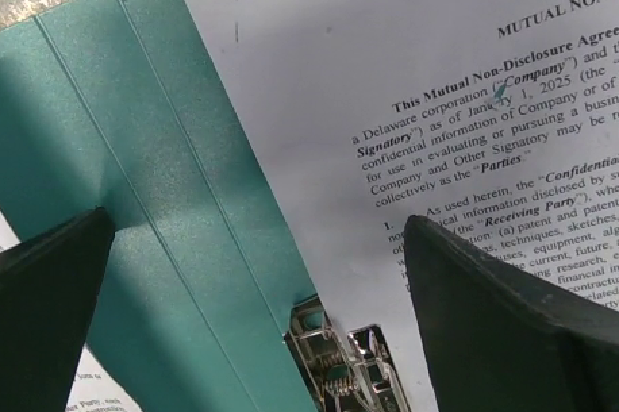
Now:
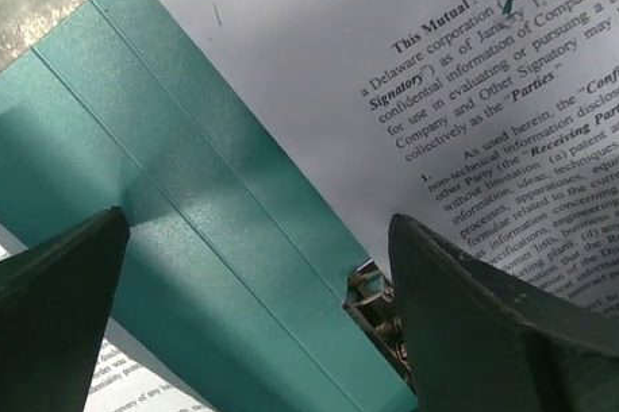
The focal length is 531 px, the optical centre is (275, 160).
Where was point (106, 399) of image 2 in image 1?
hidden
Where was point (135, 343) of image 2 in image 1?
hidden
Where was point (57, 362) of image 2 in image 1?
on the gripper
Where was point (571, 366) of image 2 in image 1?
on the gripper
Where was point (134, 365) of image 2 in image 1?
hidden
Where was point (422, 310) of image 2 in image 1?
on the gripper
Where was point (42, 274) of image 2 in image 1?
on the gripper
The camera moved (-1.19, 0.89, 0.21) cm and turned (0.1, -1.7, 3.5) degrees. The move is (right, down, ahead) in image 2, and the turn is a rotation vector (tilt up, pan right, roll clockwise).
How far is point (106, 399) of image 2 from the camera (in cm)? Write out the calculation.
In image 1: hidden, so can't triangulate
Estimated depth ≈ 18.3 cm
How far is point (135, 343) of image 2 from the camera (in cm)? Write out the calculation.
In image 1: hidden, so can't triangulate
Estimated depth ≈ 17.3 cm
